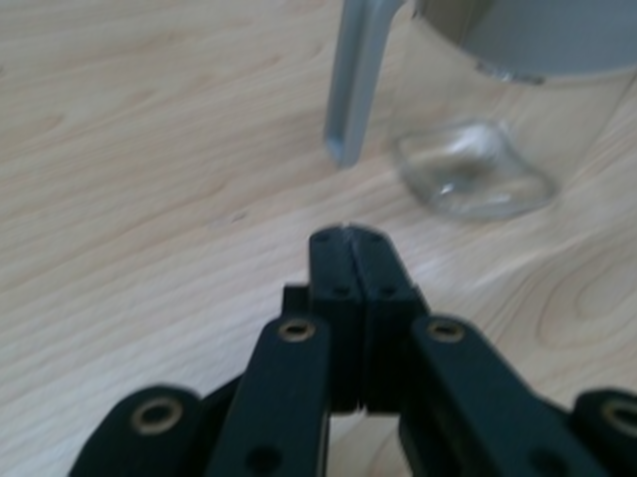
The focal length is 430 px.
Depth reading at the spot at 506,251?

Approximately 17.9 cm.

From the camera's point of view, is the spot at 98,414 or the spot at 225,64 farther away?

My answer is the spot at 225,64.

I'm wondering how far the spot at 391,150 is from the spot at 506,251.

Somewhere around 7.4 cm.

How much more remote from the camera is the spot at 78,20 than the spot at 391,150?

Just about 8.2 cm.

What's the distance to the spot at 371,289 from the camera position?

8.0 cm from the camera.

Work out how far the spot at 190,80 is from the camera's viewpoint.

Approximately 25.3 cm.

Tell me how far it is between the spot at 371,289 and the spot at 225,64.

Roughly 23.2 cm.

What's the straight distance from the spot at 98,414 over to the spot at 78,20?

Close to 29.0 cm.

